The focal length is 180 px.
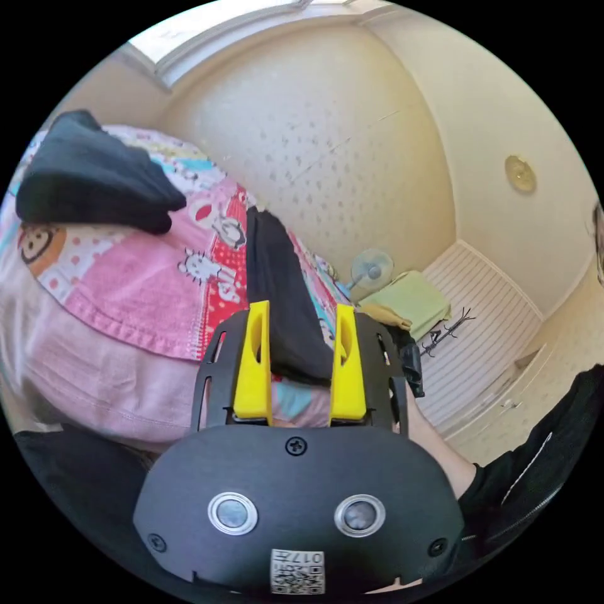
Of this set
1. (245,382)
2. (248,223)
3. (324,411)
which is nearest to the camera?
(245,382)

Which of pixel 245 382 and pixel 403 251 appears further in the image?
pixel 403 251

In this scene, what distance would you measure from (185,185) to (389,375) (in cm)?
59.3

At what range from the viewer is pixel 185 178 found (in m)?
0.38

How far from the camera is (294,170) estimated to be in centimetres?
105.6

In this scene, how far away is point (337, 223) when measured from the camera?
1.43m

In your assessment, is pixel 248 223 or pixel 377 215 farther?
pixel 377 215

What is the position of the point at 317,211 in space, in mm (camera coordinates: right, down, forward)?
(108, -783, 1320)

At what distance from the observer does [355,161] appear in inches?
42.53

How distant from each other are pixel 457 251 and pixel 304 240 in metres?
2.17

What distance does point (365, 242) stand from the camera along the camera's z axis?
1623 millimetres

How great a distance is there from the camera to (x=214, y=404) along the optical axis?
62 millimetres

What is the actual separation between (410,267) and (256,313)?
2.40 m

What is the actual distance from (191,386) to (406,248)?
222.7 centimetres

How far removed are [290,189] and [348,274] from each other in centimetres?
99.9

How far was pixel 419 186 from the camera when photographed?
1297mm

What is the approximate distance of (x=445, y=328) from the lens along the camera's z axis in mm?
1668

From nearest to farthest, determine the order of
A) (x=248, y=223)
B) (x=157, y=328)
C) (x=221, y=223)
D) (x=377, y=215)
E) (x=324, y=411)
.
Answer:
(x=157, y=328), (x=324, y=411), (x=221, y=223), (x=248, y=223), (x=377, y=215)

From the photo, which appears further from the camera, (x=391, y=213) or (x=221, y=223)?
(x=391, y=213)

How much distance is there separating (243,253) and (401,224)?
1.82 metres

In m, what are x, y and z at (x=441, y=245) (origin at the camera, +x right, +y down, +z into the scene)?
(1.850, -0.845, 1.885)

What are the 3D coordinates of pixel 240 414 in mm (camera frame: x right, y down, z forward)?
(-25, 42, 61)

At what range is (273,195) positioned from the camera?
1.16 m
